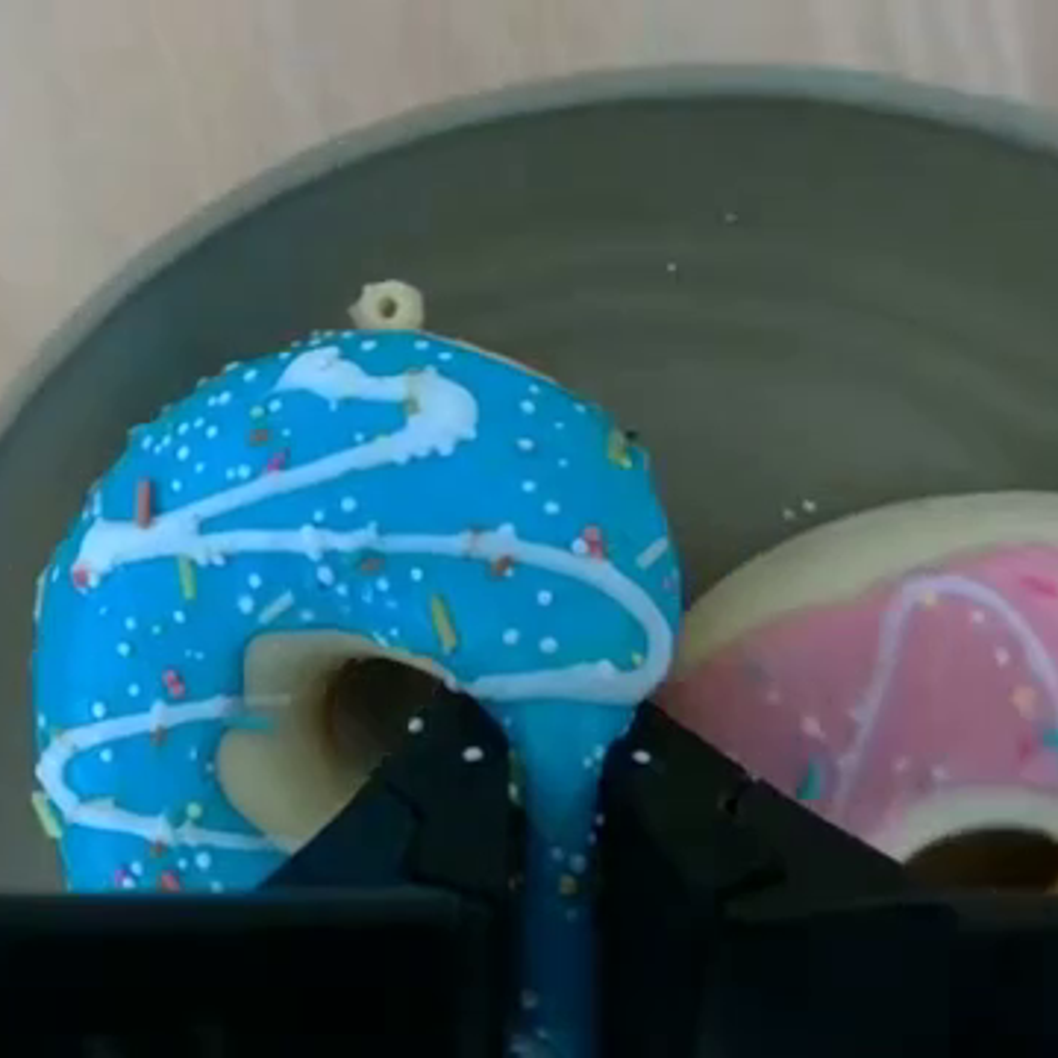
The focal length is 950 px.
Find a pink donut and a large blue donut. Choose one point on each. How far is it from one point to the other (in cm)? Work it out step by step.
Pink donut: pixel (1021, 692), depth ~ 8.7 cm
Large blue donut: pixel (345, 589), depth ~ 8.8 cm
Gap in the image plane ~ 6.3 cm
Depth gap = 8.8 - 8.7 = 0.1 cm
Straight-line distance = sqrt(gap in the image plane**2 + depth gap**2) = sqrt(6.3**2 + 0.1**2) = 6.3 cm
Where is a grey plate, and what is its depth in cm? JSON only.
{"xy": [903, 295], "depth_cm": 10.9}
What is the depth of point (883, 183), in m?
0.11
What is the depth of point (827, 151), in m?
0.11
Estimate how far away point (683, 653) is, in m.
0.10
